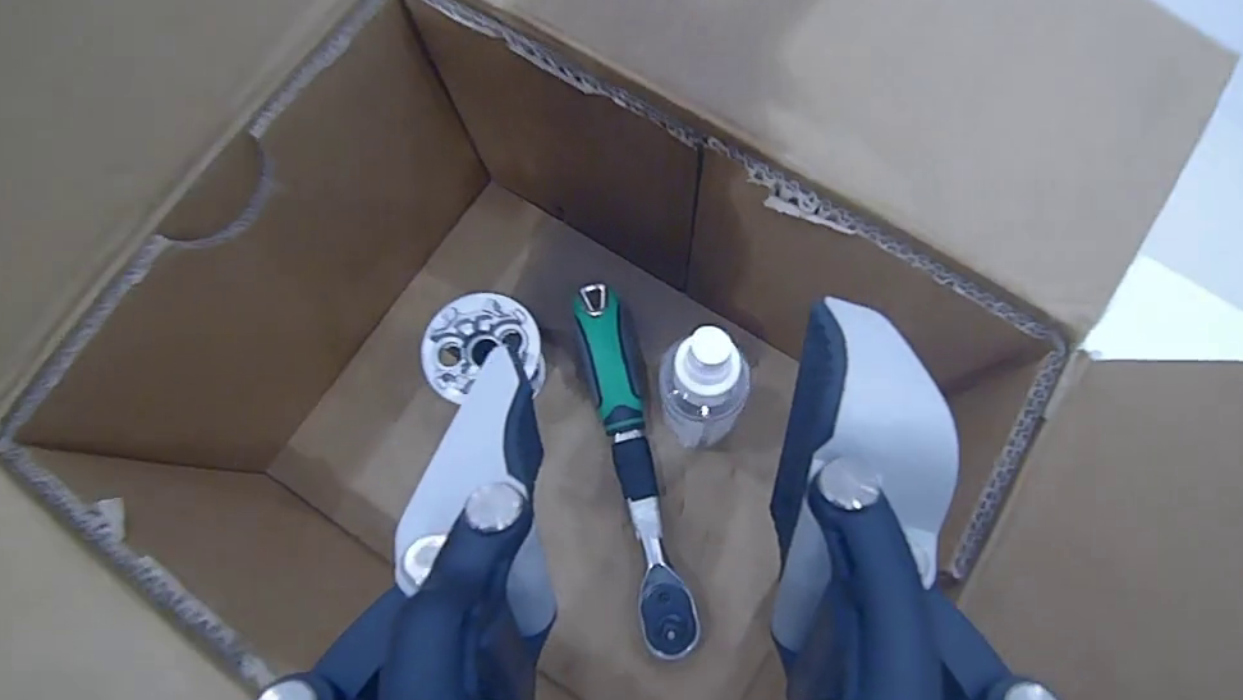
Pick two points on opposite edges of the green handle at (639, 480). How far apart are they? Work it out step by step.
Real size ≈ 20.1 cm
Opposite edges: (597, 282), (678, 659)
Size in pixels = √((678 - 597)² + (659 - 282)²) = 386 px
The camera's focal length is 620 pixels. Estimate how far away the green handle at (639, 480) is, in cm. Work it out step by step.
Distance = focal length · real size / size in pixels = 620 · 20.1 / 386 = 32.3 cm
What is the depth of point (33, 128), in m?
0.186
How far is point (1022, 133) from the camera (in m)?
0.218
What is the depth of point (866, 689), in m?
0.065
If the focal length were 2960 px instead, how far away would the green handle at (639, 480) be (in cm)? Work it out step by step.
Distance = focal length · real size / size in pixels = 2960 · 20.1 / 386 = 154.1 cm
